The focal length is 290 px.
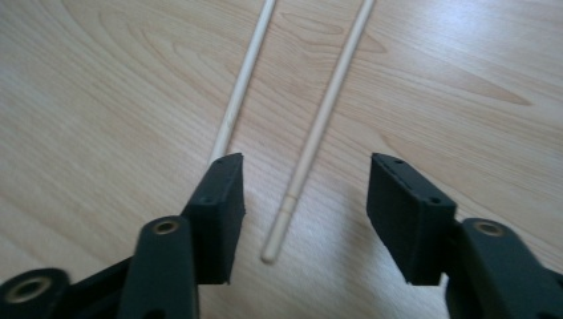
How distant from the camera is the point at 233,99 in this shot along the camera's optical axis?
0.14m

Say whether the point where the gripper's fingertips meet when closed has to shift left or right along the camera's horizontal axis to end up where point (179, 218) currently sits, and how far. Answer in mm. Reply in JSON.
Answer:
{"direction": "left", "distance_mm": 32}

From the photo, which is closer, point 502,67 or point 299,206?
point 299,206

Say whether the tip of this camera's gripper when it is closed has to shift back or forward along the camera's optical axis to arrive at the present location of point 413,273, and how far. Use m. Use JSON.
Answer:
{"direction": "back", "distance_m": 0.041}

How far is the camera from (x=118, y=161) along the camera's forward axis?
0.13 m

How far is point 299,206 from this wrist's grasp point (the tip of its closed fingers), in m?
0.01

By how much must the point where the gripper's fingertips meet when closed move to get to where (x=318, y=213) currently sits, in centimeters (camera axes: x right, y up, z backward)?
(0.6, -1.5, -0.4)

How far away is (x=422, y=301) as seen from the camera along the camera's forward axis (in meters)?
0.10

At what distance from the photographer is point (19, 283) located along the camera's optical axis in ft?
0.17

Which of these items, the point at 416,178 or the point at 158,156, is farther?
the point at 158,156

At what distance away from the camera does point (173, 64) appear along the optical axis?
0.15m

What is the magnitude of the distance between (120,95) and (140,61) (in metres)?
0.02

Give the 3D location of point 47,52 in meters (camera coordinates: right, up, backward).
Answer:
(-0.125, 0.057, -0.153)

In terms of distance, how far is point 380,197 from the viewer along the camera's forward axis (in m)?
0.09

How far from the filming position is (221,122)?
134 millimetres

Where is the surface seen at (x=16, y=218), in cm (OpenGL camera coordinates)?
(-10.7, -2.4, -11.6)

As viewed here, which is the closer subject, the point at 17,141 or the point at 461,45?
the point at 17,141

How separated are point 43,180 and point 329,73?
0.456 feet

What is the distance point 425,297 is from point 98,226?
0.417 feet

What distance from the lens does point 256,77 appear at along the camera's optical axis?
0.14m

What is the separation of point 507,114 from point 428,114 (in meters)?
0.04

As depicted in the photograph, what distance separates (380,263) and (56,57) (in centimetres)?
18.7

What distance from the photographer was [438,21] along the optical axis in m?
0.16

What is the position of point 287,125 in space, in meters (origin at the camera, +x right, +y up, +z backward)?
(0.003, 0.015, -0.134)

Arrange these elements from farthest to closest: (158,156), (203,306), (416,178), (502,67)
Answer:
(502,67) > (158,156) > (203,306) > (416,178)

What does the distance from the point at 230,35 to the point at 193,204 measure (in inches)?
4.69

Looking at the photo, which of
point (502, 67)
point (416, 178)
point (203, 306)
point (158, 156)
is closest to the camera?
point (416, 178)
